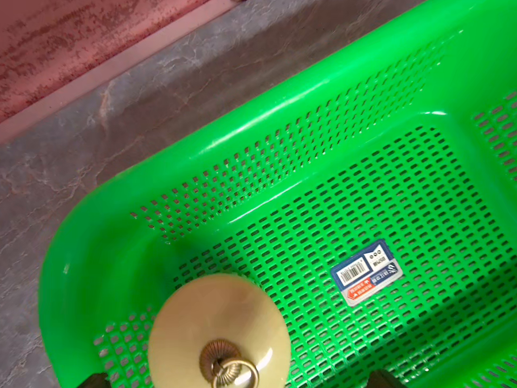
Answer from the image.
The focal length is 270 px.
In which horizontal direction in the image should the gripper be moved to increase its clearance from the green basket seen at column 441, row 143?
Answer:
left
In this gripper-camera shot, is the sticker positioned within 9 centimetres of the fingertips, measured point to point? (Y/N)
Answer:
N
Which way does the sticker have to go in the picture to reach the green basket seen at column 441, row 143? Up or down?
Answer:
up
